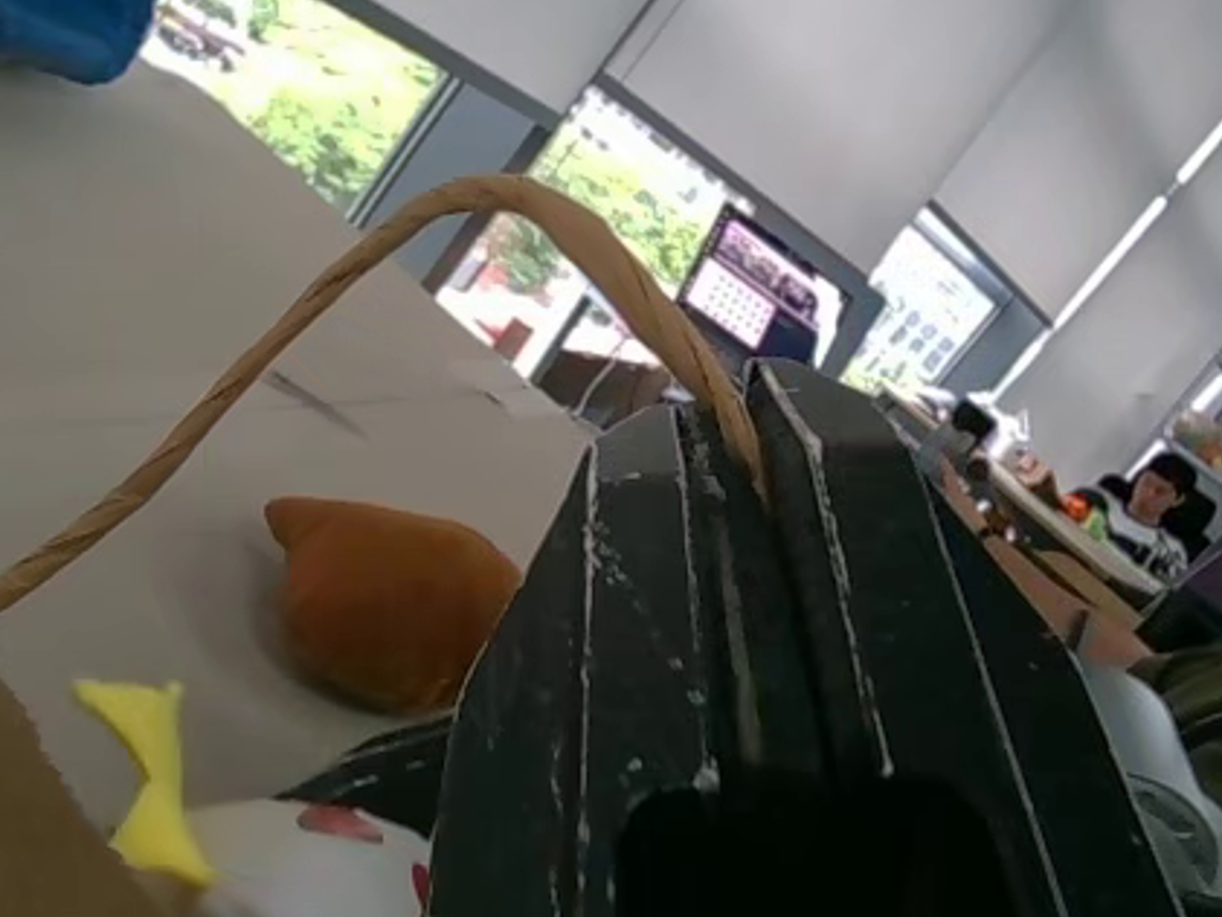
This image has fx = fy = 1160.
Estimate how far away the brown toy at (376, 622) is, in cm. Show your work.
Real size: about 6.0 cm
Edges: (361, 700), (399, 513)
Size in the image = sqrt((399 - 361)^2 + (700 - 513)^2) = 191 px
Depth = focal length * real size / size in the image = 1160 * 6.0 / 191 = 36.4 cm
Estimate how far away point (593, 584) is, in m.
0.066
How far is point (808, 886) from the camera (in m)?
0.061
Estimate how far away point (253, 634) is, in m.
0.346
